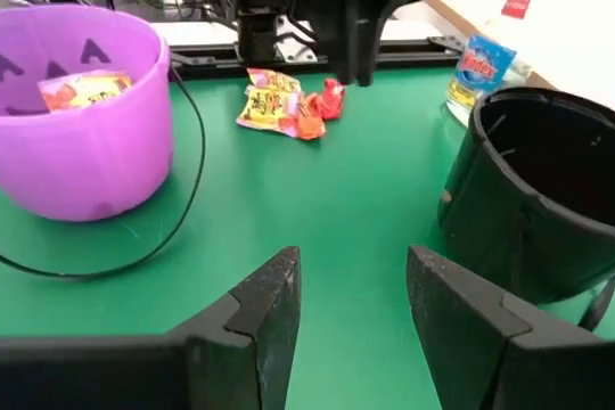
Query: How much more must the gripper move forward for its fingers to be level with the black bucket seen at (573, 161)?
[a] 658mm
[b] 260mm
[c] 164mm
[d] 414mm
Result: b
Query: Tell me which way, left or right, the TCP should go for the purple bucket seen at (76, 163).
[a] right
[b] left
Result: b
Query: How far ahead of your fingertips is the purple bucket seen at (76, 163), counting only the way the gripper faces?
[a] 165mm
[b] 412mm
[c] 261mm
[d] 651mm
Result: a
